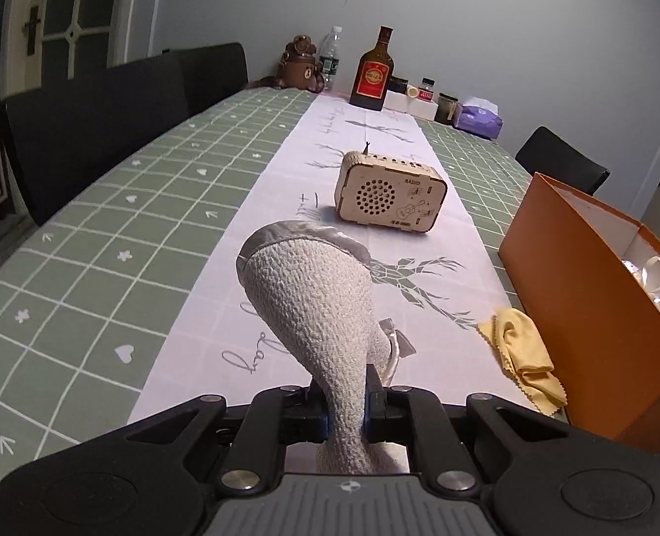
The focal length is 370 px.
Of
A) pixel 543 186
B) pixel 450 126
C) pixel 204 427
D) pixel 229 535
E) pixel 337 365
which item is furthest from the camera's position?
pixel 450 126

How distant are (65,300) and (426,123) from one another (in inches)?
41.12

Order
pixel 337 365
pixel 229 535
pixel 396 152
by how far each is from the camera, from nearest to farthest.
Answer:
pixel 229 535
pixel 337 365
pixel 396 152

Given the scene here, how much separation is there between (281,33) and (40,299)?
110.5 cm

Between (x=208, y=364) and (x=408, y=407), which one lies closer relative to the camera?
(x=408, y=407)

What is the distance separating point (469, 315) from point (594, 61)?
129.5cm

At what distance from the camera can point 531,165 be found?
3.074 ft

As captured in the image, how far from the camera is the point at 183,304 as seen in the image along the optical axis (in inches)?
10.14

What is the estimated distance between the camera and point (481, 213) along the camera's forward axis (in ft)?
1.732

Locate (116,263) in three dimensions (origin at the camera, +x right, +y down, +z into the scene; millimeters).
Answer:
(-181, -6, 275)

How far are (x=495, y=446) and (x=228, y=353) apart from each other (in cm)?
19.4

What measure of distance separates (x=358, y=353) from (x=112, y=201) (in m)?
0.354

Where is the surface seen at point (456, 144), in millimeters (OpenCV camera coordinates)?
(320, -319, 874)

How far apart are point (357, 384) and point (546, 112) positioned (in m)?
1.367

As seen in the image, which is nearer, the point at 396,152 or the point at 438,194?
the point at 438,194

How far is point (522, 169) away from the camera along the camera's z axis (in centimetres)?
86.0

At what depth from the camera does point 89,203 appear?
1.111 feet

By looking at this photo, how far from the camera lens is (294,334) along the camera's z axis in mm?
111

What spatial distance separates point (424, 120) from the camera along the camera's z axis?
41.56 inches

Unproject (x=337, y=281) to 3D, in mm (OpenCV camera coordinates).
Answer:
(2, 4, 117)

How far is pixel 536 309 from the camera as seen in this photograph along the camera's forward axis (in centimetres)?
32.5

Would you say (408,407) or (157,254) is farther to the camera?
(157,254)

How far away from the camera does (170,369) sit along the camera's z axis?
211 millimetres
